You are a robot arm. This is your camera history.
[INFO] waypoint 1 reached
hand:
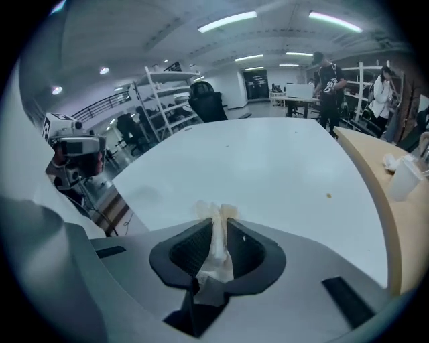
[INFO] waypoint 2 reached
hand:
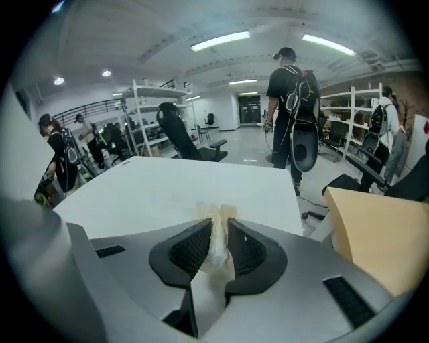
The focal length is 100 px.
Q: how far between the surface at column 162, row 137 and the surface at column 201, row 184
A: about 2675 mm
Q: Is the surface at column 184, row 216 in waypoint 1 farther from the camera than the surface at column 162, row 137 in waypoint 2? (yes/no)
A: no
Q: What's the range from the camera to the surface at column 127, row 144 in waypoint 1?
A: about 2396 mm
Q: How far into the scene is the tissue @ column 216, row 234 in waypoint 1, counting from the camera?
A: about 104 mm
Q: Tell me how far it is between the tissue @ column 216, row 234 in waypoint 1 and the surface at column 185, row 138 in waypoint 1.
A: about 468 mm
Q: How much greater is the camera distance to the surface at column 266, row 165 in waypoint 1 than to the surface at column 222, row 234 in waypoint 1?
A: about 89 mm
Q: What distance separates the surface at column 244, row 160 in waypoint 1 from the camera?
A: about 224 mm
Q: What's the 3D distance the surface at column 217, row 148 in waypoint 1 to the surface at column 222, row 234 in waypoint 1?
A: about 243 mm
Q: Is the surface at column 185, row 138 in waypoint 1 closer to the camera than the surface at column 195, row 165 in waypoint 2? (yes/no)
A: no
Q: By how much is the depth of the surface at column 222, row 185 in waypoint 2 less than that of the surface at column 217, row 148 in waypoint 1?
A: 99 mm
